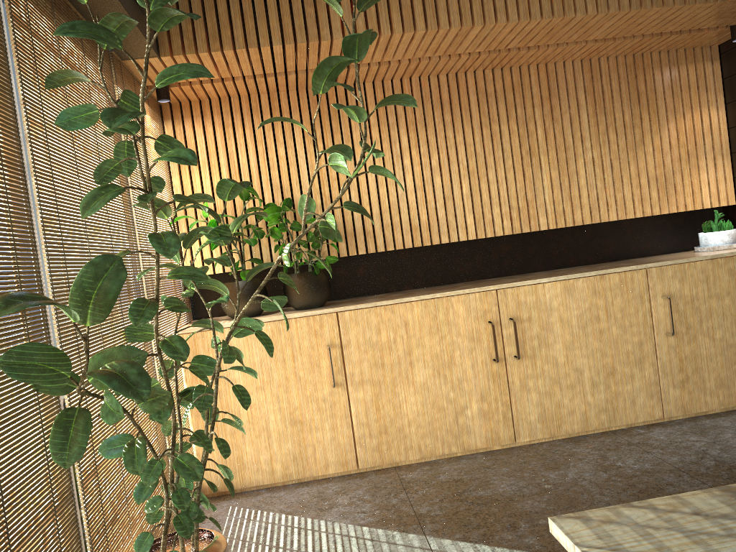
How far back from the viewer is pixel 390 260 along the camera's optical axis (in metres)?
5.61

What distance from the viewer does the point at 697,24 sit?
4.96 m

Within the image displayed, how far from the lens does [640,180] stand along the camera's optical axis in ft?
18.5

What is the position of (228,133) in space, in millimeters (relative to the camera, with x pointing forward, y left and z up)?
(5250, 1145, 1175)

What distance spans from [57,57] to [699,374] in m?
4.93

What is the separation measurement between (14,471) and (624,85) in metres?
5.42

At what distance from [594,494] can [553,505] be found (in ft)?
0.93

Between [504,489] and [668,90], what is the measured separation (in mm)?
3801

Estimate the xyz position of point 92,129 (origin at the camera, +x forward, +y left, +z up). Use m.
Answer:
(3.30, 1.43, 0.76)

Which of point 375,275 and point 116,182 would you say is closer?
point 116,182

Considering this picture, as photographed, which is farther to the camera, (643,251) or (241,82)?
(643,251)

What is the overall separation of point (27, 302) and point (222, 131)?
371 cm

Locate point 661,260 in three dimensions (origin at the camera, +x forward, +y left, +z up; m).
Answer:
(5.15, -2.37, 0.12)

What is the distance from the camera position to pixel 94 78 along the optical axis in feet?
11.3

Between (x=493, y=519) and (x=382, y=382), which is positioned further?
(x=382, y=382)

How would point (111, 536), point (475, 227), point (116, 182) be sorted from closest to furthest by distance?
point (111, 536) < point (116, 182) < point (475, 227)

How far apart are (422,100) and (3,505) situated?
175 inches

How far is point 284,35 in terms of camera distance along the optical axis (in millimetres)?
4158

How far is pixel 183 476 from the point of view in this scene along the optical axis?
2.61m

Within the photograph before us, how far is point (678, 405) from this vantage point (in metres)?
5.06

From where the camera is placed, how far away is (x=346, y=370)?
4.78 meters

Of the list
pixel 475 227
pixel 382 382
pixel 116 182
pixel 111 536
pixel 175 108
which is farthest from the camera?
pixel 475 227

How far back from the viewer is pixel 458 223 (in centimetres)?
546
